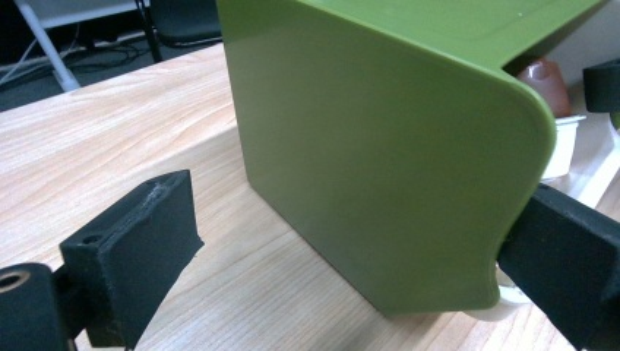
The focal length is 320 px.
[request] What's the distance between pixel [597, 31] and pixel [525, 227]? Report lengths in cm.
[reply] 13.9
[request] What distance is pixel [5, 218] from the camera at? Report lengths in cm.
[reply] 19.6
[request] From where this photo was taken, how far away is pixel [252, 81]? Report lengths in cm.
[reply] 14.7
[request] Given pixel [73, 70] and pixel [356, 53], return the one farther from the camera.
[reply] pixel [73, 70]
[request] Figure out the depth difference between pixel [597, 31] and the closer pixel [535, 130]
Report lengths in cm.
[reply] 8.5
